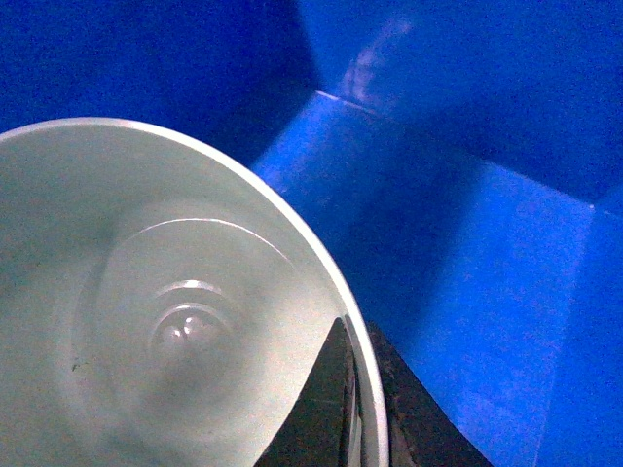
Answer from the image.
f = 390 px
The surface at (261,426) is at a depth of 10.9 centimetres.
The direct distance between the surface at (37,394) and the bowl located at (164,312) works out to 4.1 centimetres.
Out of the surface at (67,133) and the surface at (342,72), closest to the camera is the surface at (67,133).
